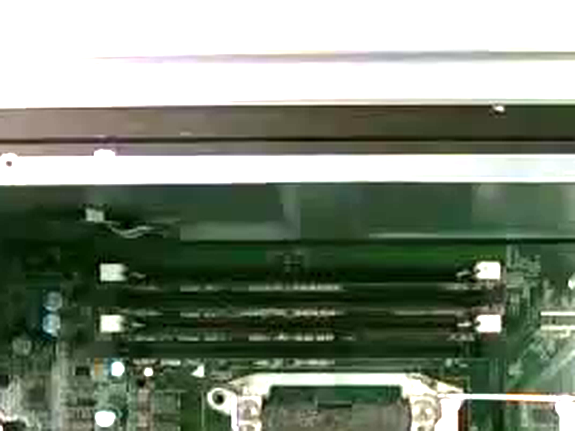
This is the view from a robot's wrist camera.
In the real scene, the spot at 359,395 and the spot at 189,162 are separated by 165 mm, point to point.
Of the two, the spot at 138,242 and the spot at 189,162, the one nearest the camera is the spot at 189,162.
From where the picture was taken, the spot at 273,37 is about 388 mm away.
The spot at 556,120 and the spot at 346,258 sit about 155 mm from each other.
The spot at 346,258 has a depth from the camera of 347 mm.
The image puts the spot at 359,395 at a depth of 336 mm.
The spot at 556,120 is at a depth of 202 mm.
